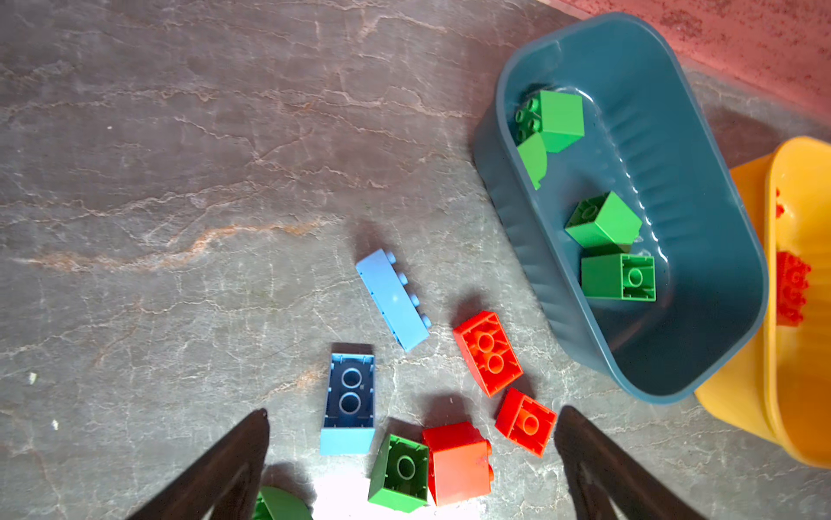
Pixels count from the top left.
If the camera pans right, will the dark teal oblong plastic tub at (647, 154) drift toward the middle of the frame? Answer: Yes
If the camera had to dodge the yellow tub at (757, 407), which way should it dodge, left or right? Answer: Left
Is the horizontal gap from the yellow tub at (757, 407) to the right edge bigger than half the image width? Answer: No
